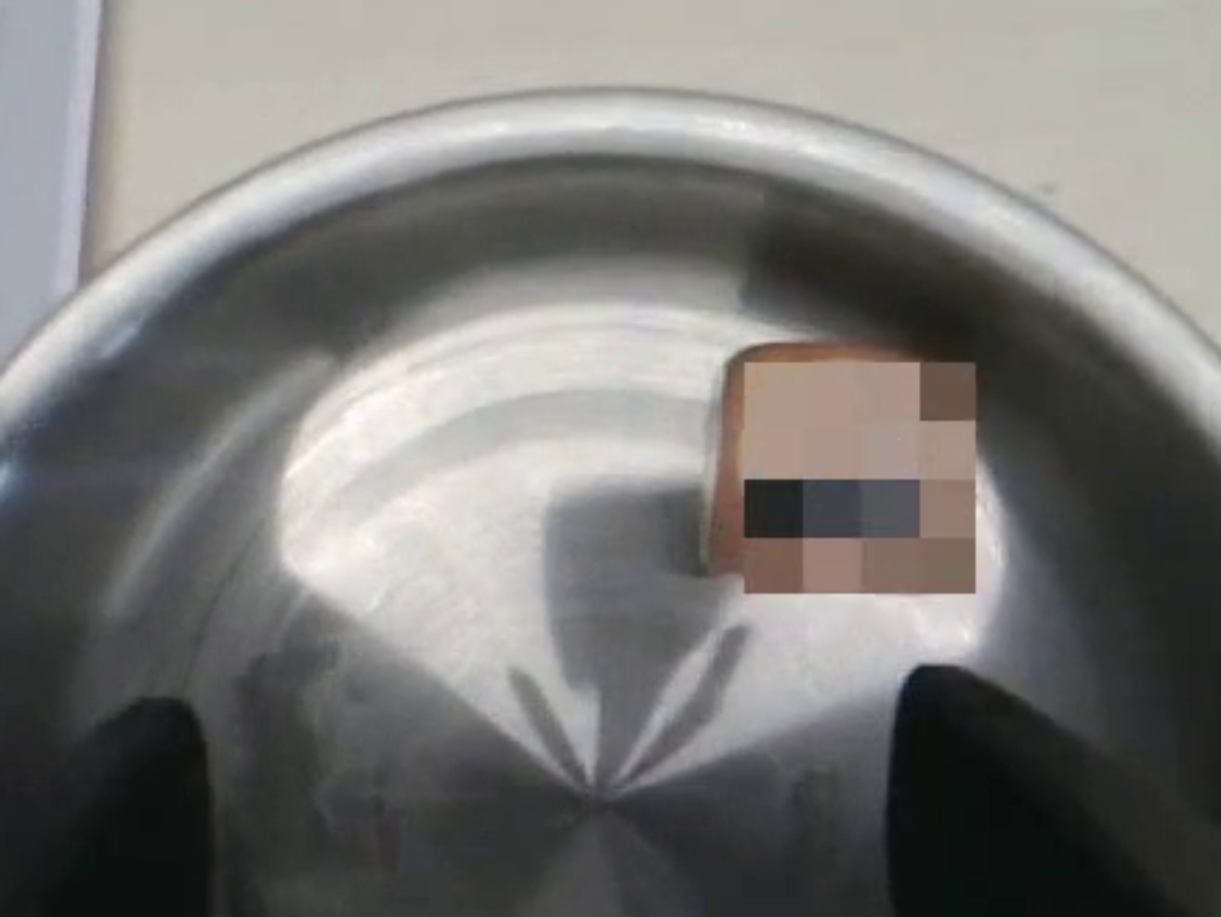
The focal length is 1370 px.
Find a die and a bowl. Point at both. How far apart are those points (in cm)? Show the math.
Die: at (843, 466), depth ≈ 16.2 cm
Bowl: at (441, 143), depth ≈ 15.8 cm
Gap in the image plane ≈ 6.0 cm
Depth gap = 16.2 - 15.8 = 0.4 cm
Straight-line distance = √(gap in the image plane² + depth gap²) = √(6.0² + 0.4²) = 6.0 cm
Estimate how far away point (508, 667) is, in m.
0.19
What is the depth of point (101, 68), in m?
0.21
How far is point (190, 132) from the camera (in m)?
0.21
